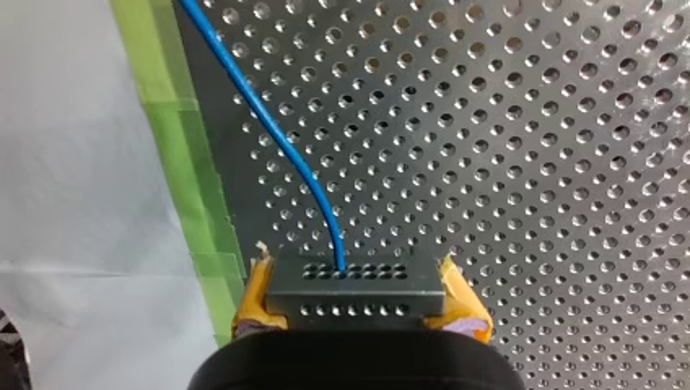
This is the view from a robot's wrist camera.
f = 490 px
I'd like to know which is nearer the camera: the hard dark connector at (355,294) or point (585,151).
That's the hard dark connector at (355,294).

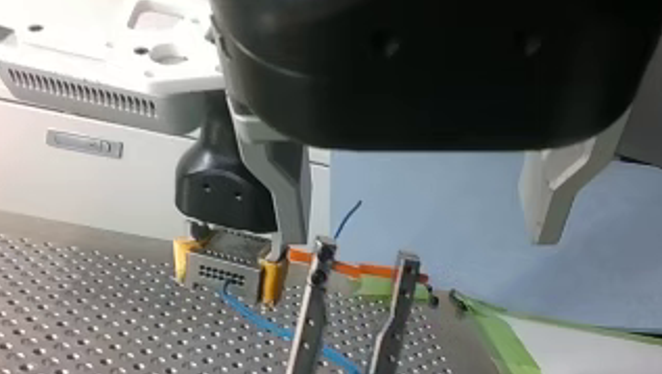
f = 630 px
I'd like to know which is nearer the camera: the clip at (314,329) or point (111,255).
That's the clip at (314,329).

